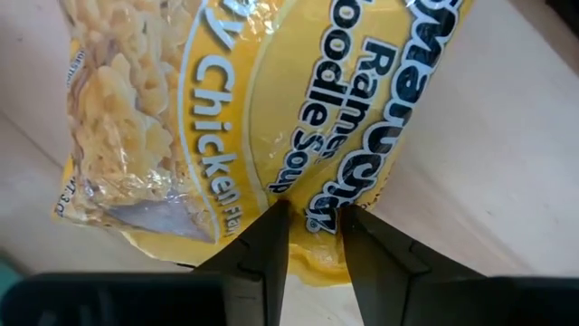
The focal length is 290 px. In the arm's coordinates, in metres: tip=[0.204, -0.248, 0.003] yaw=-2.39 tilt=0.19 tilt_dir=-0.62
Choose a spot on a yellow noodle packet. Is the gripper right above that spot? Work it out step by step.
Yellow noodle packet: at (244, 99)
Going straight down, the gripper lands at: (318, 214)
Gap right in the picture ≈ -0.020 m
Gap up in the picture ≈ 0.040 m
Picture right, in the arm's axes = (cos(yaw), sin(yaw)) = (cos(-2.39), sin(-2.39)) = (-0.731, -0.683)
Picture up, in the arm's axes = (-sin(yaw), cos(yaw)) = (0.683, -0.731)
Move = gap right × picture right + gap up × picture up = -0.020 × (-0.731, -0.683) + 0.040 × (0.683, -0.731) = (0.042, -0.016) m
New position = tip + move = (0.204, -0.248) + (0.042, -0.016) = (0.246, -0.264) m
Length of the move = √(0.042² + (-0.016)²) = 0.045 m
Lined up (within 0.02 m)? 0.045 ≥ 0.02, so no
